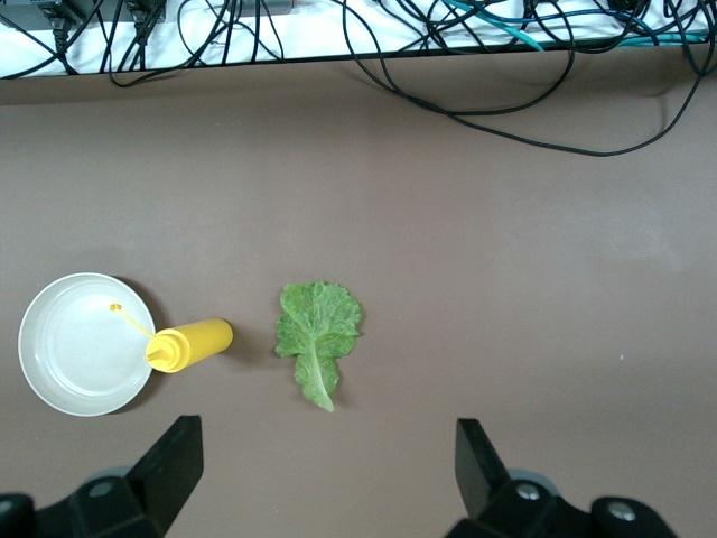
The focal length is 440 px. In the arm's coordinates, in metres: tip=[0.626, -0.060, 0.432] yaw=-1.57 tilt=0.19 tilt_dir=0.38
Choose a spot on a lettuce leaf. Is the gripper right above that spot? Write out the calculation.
Lettuce leaf: pixel (317, 333)
Spot straight below the gripper: (374, 334)
Error right in the picture: about -0.074 m
Error up in the picture: about 0.003 m
Picture right, in the arm's axes = (cos(yaw), sin(yaw)) = (cos(-1.57), sin(-1.57)) = (0.001, -1.000)
Picture up, in the arm's axes = (-sin(yaw), cos(yaw)) = (1.000, 0.001)
Move = error right * picture right + error up * picture up = -0.074 * (0.001, -1.000) + 0.003 * (1.000, 0.001) = (0.003, 0.074) m
New position = tip + move = (0.626, -0.060) + (0.003, 0.074) = (0.629, 0.014) m
Length of the move = sqrt(0.003^2 + 0.074^2) = 0.074 m
Lined up (within 0.02 m)? 0.074 >= 0.02, so no
